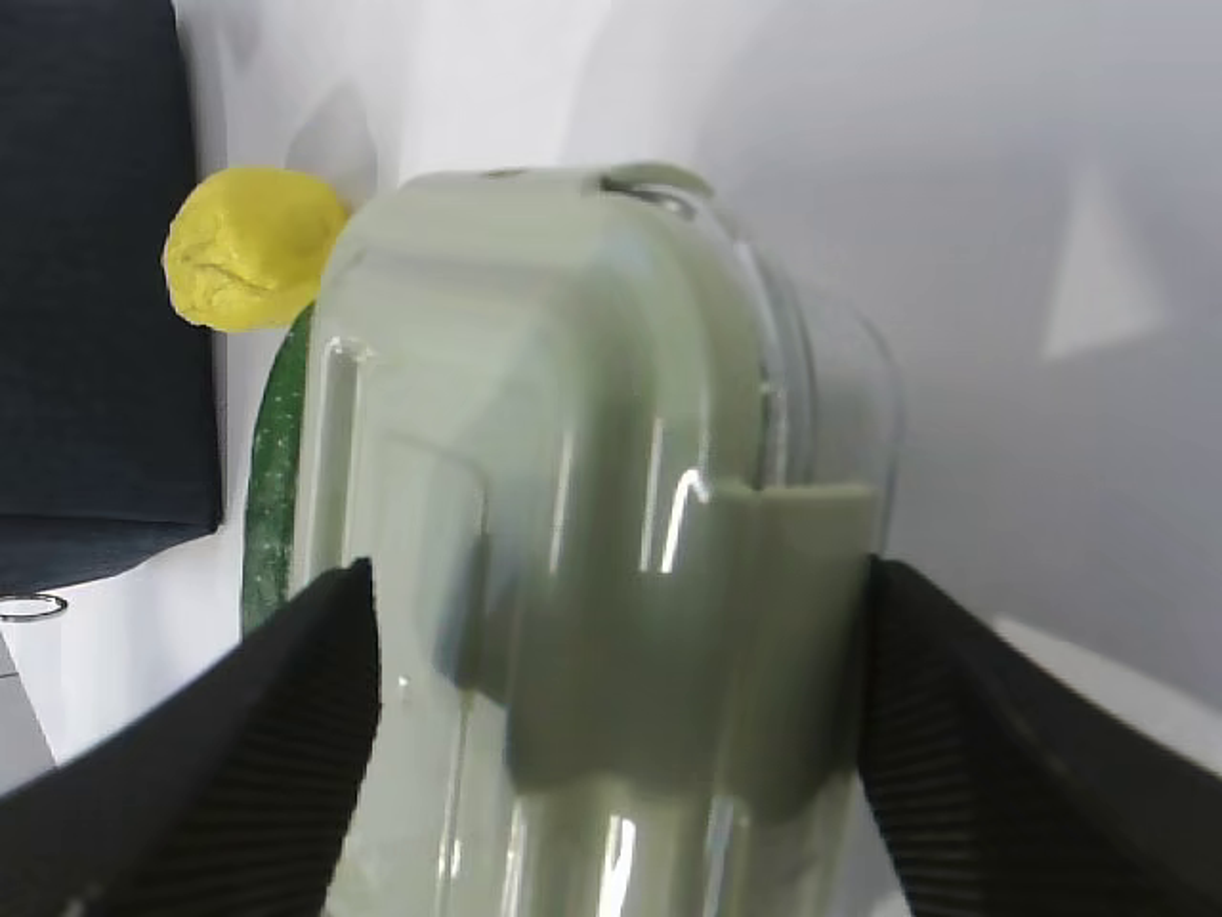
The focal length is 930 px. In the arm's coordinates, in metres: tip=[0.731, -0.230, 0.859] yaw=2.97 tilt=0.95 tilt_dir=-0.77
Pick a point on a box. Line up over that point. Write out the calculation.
Box: at (594, 554)
Where the gripper would land: (606, 619)
Gap right in the picture ≈ 0.011 m
Gap up in the picture ≈ 0.010 m
Picture right, in the arm's axes = (cos(yaw), sin(yaw)) = (cos(2.97), sin(2.97)) = (-0.985, 0.171)
Picture up, in the arm's axes = (-sin(yaw), cos(yaw)) = (-0.171, -0.985)
Move = gap right × picture right + gap up × picture up = 0.011 × (-0.985, 0.171) + 0.010 × (-0.171, -0.985) = (-0.013, -0.008) m
Goal = tip + move = (0.731, -0.230) + (-0.013, -0.008) = (0.718, -0.238) m
Distance to move = √((-0.013)² + (-0.008)²) = 0.015 m
Lined up already (within 0.02 m)? 0.015 < 0.02, so yes
